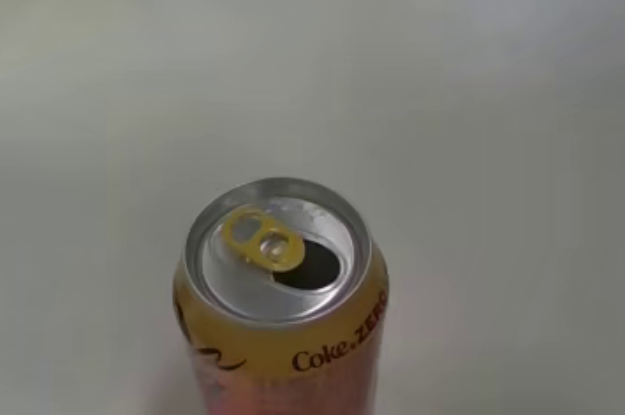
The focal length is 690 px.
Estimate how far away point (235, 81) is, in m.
0.448
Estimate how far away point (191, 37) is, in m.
0.482
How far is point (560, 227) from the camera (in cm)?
36.2
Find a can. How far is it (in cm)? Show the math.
Pixel: (280, 313)
Opposite edges: (194, 365), (385, 304)
Size in the image = sqrt((385 - 194)^2 + (365 - 304)^2) = 201 px
Actual size: about 6.0 cm
Distance from the camera = focal length * actual size / size in the image = 690 * 6.0 / 201 = 20.6 cm
